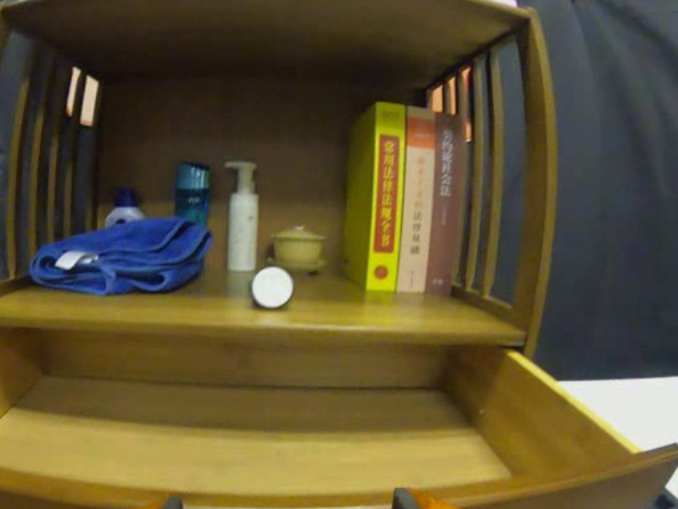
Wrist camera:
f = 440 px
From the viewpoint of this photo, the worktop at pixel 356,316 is 39 centimetres away.
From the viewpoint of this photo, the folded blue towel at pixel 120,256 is 42 centimetres away.
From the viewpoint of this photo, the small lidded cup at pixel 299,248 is 61 centimetres away.
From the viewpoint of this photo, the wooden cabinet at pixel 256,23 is 46 centimetres away.
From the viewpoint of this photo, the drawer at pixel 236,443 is 35 centimetres away.
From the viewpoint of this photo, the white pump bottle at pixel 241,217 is 63 centimetres away.
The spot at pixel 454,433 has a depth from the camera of 40 centimetres.
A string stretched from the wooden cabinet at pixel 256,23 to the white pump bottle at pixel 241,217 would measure 32 centimetres.
